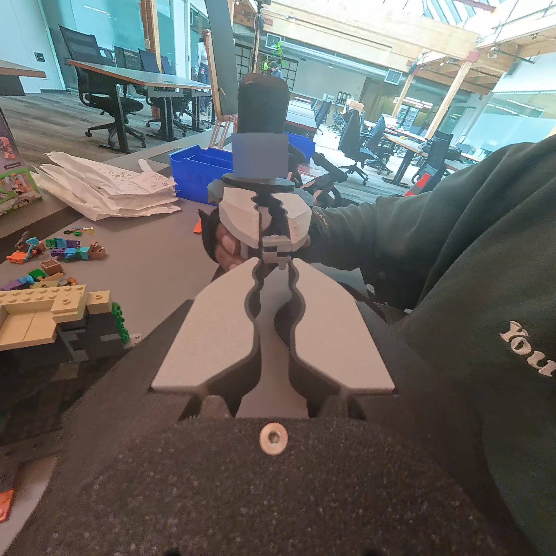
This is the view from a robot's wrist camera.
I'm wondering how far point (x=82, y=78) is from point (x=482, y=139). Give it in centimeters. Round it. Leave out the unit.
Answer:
700
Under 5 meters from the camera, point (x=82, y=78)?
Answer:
yes
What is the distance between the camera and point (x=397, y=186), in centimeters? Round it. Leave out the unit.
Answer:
432
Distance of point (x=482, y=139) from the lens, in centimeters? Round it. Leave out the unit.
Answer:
498
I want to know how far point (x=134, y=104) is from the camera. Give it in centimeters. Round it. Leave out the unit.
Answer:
293
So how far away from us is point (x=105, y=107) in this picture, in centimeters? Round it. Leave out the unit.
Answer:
270
